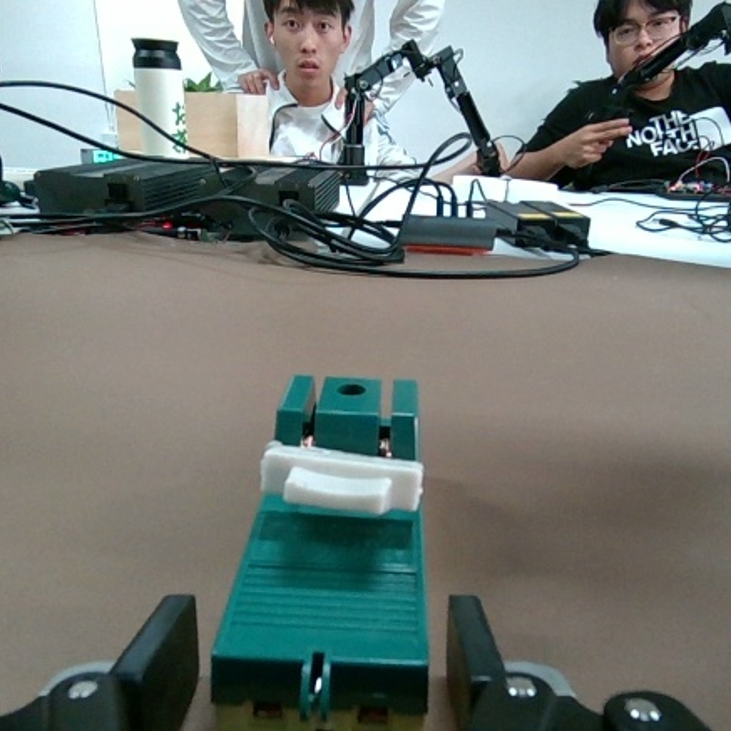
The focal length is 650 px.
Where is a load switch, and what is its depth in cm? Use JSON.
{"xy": [332, 571], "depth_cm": 14.8}
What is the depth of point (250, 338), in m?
0.380
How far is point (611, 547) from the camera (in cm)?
20.7
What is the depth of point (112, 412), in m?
0.285
